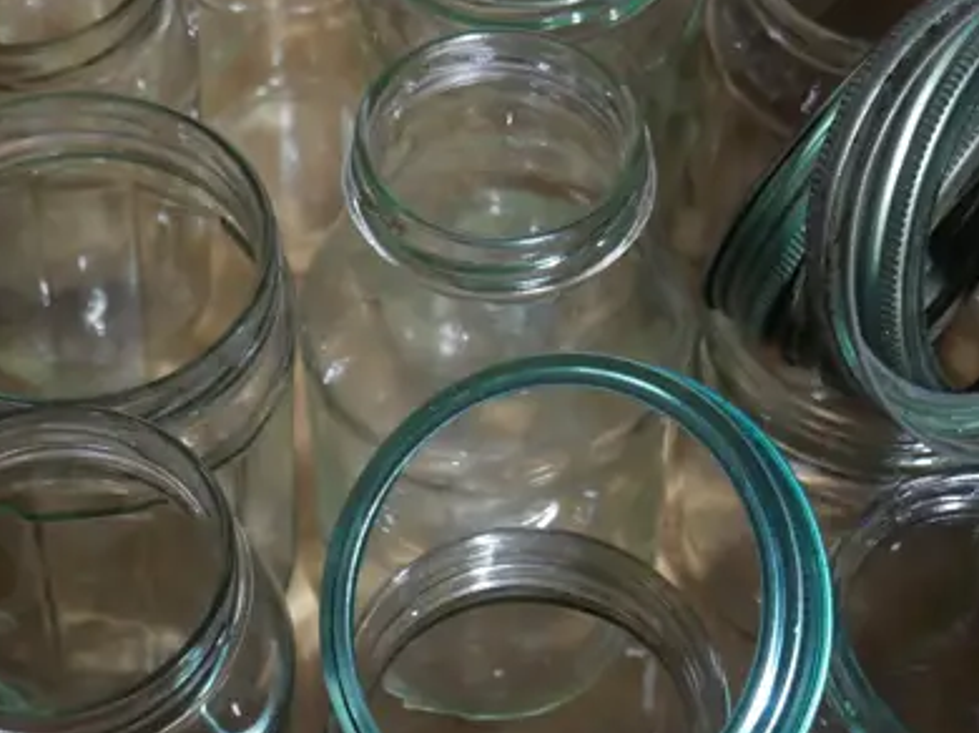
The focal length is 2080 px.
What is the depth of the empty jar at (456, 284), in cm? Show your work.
Opposite edges: (498, 31), (498, 526)
Real size ≈ 11.9 cm
Size in pixels = 526 - 31 = 495 px
Distance = focal length * real size / size in pixels = 2080 * 11.9 / 495 = 50.0 cm
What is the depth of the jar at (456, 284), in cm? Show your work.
Opposite edges: (485, 31), (485, 529)
Real size ≈ 12.0 cm
Size in pixels = 529 - 31 = 498 px
Distance = focal length * real size / size in pixels = 2080 * 12.0 / 498 = 50.1 cm
